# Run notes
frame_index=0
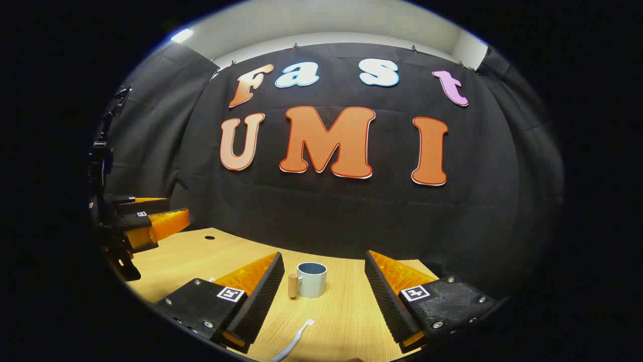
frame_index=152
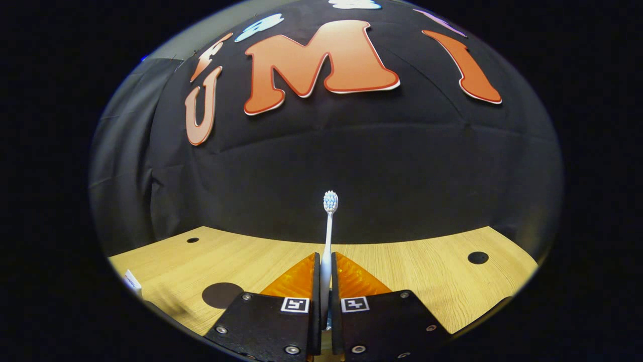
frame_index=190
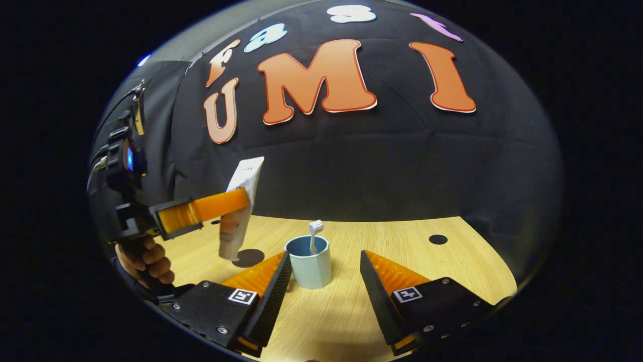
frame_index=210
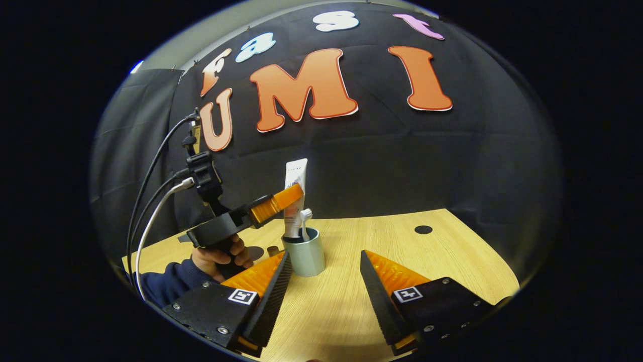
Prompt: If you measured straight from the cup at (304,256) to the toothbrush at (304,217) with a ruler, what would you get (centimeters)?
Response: 9.2 cm

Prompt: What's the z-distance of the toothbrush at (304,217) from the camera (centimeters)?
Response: 25.8 cm

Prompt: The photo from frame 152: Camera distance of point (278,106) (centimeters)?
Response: 31.6 cm

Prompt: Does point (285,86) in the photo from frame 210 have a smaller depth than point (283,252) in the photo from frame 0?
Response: yep

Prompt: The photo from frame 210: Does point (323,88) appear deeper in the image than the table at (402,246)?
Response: yep

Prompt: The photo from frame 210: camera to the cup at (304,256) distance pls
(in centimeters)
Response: 27.3 cm

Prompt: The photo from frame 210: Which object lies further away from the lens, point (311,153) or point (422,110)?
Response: point (311,153)

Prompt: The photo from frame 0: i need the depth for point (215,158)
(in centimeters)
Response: 78.0 cm

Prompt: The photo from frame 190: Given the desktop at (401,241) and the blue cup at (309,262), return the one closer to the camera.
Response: the blue cup

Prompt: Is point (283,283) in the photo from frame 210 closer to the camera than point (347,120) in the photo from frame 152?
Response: yep

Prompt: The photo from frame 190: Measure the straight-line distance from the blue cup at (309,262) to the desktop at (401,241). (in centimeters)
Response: 27.6 cm

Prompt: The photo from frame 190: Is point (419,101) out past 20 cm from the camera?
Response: yep

